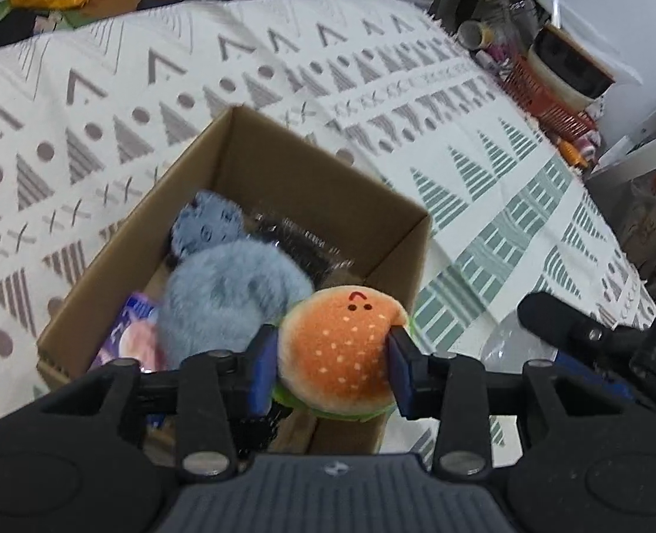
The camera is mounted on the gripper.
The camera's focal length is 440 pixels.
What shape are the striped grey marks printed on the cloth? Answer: Many of them are triangles.
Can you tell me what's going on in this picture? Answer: A black gripper is holding a burger-like plush toy over an open cardboard box of soft toys and packets on a patterned cloth.
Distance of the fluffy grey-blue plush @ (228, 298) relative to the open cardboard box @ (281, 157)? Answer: Best guess: 11.8 cm.
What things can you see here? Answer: Gripper, burger plush, cardboard box, fluffy blue-grey plush, purple packet, dark packet, patterned cloth, red basket.
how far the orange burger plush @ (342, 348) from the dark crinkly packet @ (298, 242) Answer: I get 17.9 cm.
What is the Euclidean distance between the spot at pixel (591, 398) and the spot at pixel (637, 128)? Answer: Around 110.2 cm.
